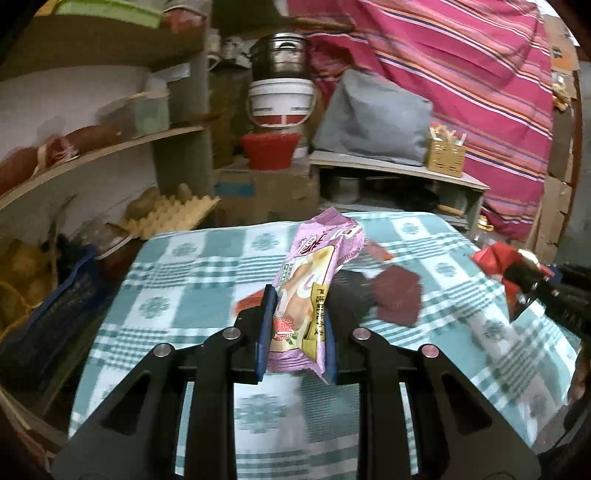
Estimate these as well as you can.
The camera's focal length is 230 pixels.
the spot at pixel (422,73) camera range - 79.4 centimetres
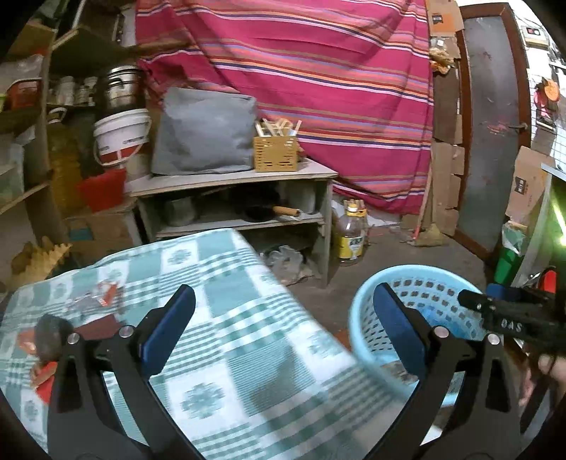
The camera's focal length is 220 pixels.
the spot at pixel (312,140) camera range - 105.8 centimetres
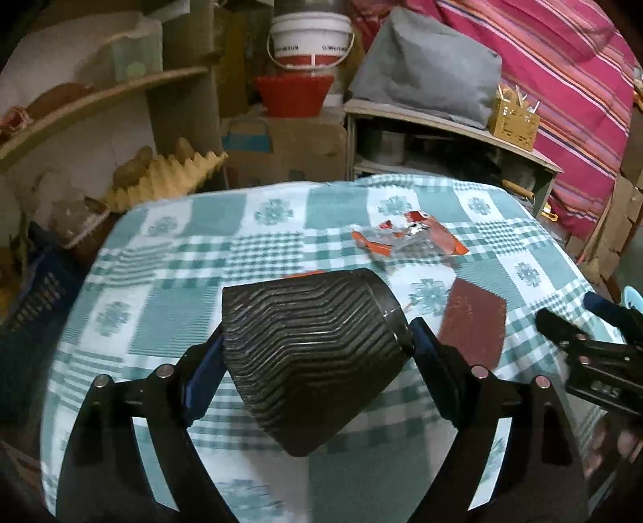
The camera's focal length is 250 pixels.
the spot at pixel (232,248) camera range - 26.1 centimetres
